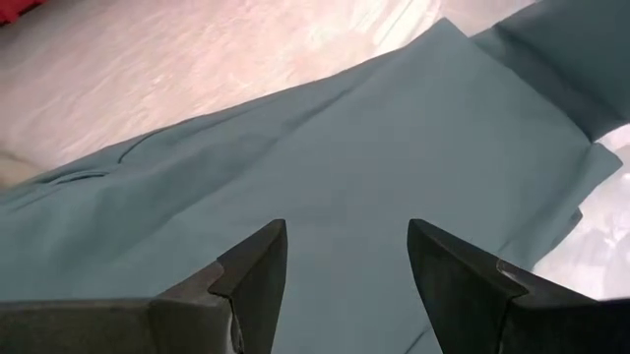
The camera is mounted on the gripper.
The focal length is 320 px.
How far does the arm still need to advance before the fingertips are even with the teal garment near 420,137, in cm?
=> Roughly 18.0 cm.
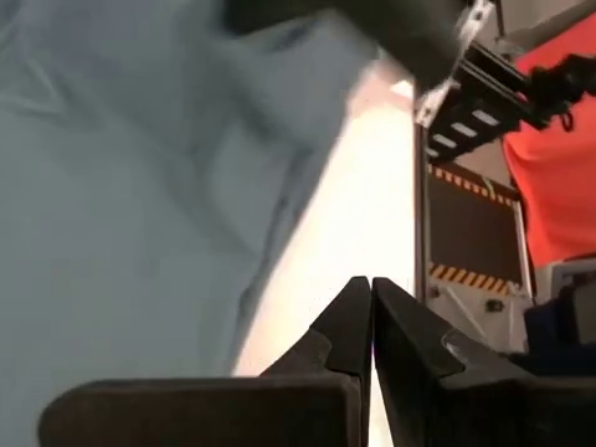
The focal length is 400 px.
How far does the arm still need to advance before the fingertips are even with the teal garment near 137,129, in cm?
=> Roughly 20.9 cm.
